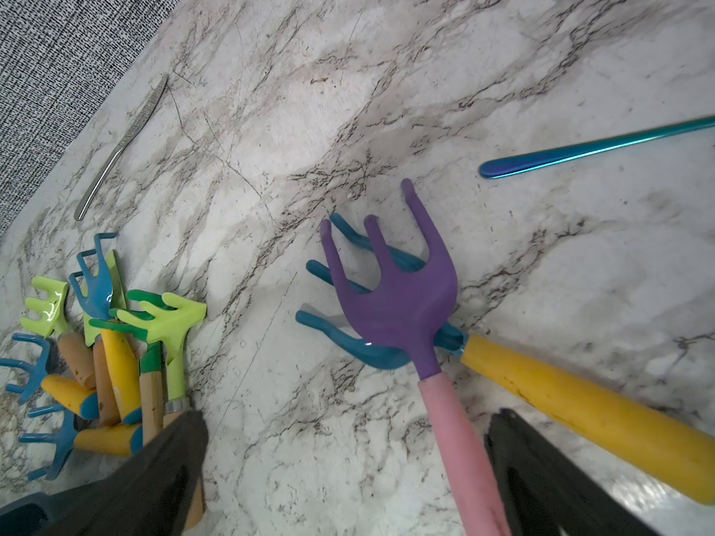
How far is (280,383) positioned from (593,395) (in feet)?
0.638

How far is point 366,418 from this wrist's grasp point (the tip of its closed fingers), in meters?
0.117

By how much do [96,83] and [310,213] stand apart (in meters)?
0.455

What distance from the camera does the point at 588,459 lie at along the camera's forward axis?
6.26 inches

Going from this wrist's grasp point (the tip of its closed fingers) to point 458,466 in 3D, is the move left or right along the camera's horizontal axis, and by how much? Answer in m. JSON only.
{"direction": "right", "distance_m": 0.052}

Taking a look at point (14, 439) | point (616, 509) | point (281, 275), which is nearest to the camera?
point (616, 509)

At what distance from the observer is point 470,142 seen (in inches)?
8.10

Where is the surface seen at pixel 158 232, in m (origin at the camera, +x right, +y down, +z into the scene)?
(-0.227, -0.038, 0.332)

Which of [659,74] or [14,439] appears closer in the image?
[659,74]

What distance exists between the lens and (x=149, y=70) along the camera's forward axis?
395mm

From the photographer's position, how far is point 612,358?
6.29 inches

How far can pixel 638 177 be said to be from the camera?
16.6cm

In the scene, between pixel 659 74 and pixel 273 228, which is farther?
pixel 273 228

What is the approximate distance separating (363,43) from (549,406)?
0.917 ft

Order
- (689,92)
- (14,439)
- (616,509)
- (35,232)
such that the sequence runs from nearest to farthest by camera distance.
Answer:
(616,509) → (689,92) → (14,439) → (35,232)

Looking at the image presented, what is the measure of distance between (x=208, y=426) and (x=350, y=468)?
0.135 metres

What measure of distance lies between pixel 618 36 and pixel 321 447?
12.05 inches

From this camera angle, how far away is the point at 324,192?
24.7cm

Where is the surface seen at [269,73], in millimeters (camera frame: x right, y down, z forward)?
(-91, -185, 298)

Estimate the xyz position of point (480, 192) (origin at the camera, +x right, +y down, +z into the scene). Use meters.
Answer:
(0.079, -0.046, 0.198)

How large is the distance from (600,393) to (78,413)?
17.28 inches

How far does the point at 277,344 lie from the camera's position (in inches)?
9.54

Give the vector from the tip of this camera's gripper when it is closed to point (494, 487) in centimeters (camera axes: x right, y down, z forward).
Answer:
(6.7, 4.8, 5.0)

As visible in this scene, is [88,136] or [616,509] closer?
[616,509]

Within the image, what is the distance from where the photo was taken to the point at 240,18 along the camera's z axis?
1.089 feet

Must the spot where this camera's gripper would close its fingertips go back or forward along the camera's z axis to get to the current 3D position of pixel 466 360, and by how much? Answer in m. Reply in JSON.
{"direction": "forward", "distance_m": 0.073}

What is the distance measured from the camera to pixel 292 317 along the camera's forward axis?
0.241 metres
